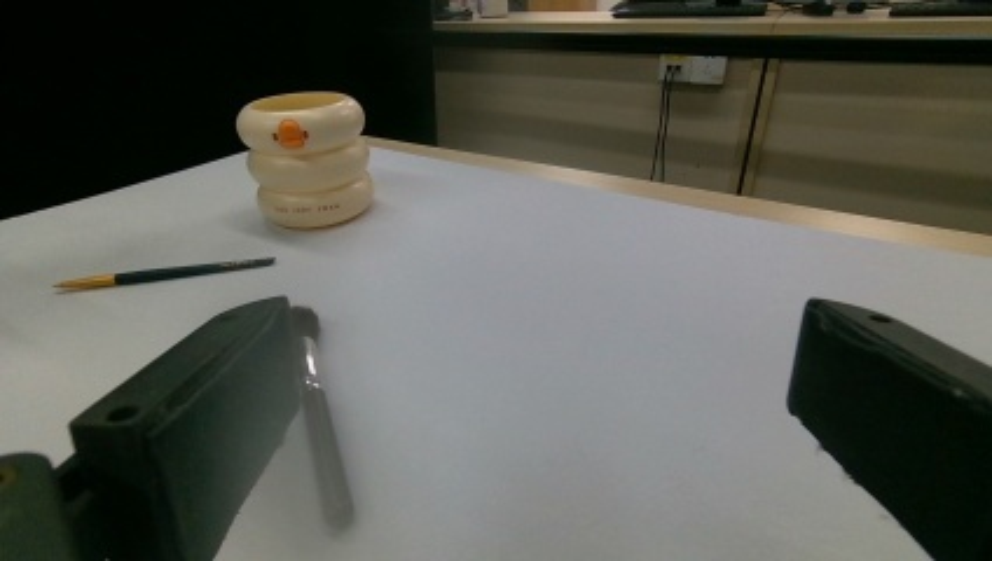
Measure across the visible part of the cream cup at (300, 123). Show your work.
Physical size ≈ 9.7 cm
Edge pixels: (237, 123), (363, 123)
Size in pixels = 363 - 237 = 126 px
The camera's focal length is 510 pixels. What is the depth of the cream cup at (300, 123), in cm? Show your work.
Distance from the camera = focal length * physical size / size in pixels = 510 * 9.7 / 126 = 39.3 cm
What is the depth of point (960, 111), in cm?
117.1
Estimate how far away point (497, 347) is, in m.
0.285
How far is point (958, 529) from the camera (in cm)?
5.8
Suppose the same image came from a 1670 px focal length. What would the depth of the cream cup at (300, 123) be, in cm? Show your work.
Distance from the camera = focal length * physical size / size in pixels = 1670 * 9.7 / 126 = 128.6 cm
